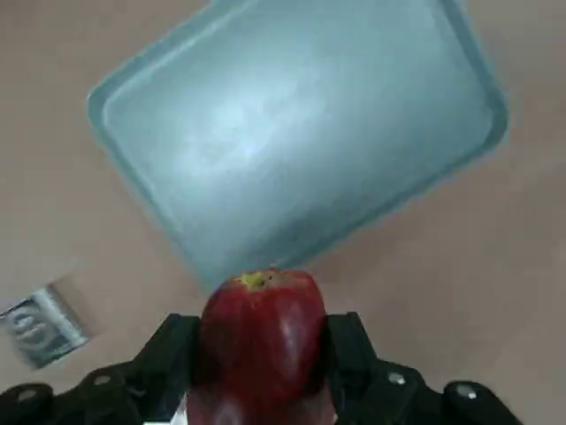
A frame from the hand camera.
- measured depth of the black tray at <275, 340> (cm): No black tray visible
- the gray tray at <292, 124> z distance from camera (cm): 34
